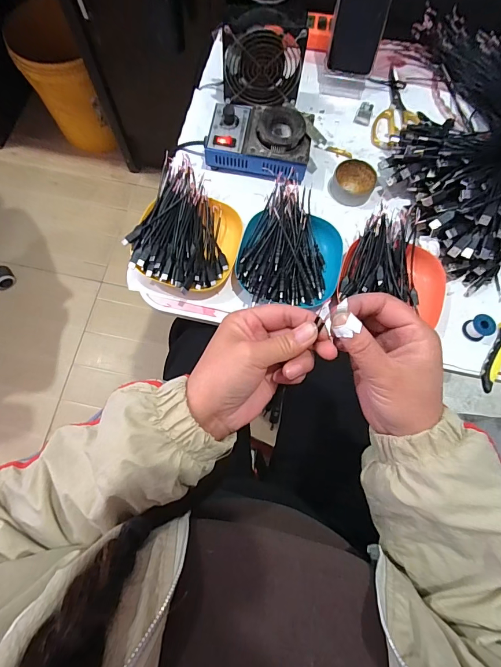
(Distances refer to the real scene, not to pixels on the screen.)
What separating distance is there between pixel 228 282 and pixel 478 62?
56.3cm

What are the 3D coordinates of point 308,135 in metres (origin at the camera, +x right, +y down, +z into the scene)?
(0.085, -0.291, 0.524)

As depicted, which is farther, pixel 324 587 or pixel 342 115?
pixel 342 115

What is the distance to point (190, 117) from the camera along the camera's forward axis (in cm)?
58.4

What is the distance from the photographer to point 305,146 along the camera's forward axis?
20.49 inches

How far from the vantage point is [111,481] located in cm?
24.8

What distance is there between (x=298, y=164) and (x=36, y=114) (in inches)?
44.88

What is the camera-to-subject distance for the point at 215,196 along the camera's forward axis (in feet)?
1.765

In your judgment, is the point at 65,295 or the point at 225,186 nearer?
the point at 225,186

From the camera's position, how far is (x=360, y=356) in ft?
0.859

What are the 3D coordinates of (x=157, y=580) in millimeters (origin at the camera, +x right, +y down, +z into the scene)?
(-57, 151, 218)

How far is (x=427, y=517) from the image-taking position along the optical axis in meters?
0.260

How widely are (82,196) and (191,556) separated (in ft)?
3.852

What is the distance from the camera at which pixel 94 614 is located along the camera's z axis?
18.4 cm

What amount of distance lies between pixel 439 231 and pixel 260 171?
26.5 centimetres

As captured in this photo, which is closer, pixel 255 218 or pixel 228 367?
pixel 228 367

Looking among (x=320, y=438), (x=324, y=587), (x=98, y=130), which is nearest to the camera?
(x=324, y=587)

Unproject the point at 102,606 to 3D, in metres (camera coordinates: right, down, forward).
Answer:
(-0.080, 0.147, 0.192)

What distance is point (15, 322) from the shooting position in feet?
3.297

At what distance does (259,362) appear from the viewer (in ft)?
0.875

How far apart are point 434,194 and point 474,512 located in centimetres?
42.9

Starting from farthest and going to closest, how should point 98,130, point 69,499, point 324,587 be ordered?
point 98,130
point 69,499
point 324,587

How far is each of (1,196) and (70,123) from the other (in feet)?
1.067
